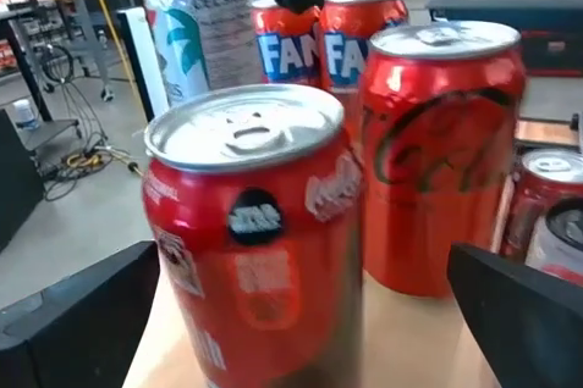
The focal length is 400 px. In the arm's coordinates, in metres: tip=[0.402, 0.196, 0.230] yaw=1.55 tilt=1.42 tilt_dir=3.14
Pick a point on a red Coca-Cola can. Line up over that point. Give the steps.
Red Coca-Cola can: at (254, 231)
Spot straight below the gripper: (305, 259)
Offset right in the picture ≈ -0.011 m
Offset up in the picture ≈ -0.007 m (measured in the arm's xy plane; from this camera angle, the point appears above the landing spot)
Picture right, in the arm's axes = (cos(yaw), sin(yaw)) = (cos(1.55), sin(1.55)) = (0.021, 1.000)
Picture up, in the arm's axes = (-sin(yaw), cos(yaw)) = (-1.000, 0.021)
Move = offset right × picture right + offset up × picture up = -0.011 × (0.021, 1.000) + (-0.007) × (-1.000, 0.021) = (0.007, -0.011) m
Target = tip + move = (0.402, 0.196) + (0.007, -0.011) = (0.409, 0.185) m
Length of the move = √(0.007² + (-0.011)²) = 0.013 m
Lined up to begin with (within 0.02 m)? 0.013 < 0.02, so yes
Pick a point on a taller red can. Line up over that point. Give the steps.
Taller red can: at (439, 150)
Spot straight below the gripper: (305, 259)
Offset right in the picture ≈ 0.056 m
Offset up in the picture ≈ 0.052 m
Picture right, in the arm's axes = (cos(yaw), sin(yaw)) = (cos(1.55), sin(1.55)) = (0.021, 1.000)
Picture up, in the arm's axes = (-sin(yaw), cos(yaw)) = (-1.000, 0.021)
Move = offset right × picture right + offset up × picture up = 0.056 × (0.021, 1.000) + 0.052 × (-1.000, 0.021) = (-0.051, 0.057) m
Target = tip + move = (0.402, 0.196) + (-0.051, 0.057) = (0.351, 0.253) m
Length of the move = √((-0.051)² + 0.057²) = 0.076 m
Lined up to begin with (within 0.02 m)? 0.076 ≥ 0.02, so no
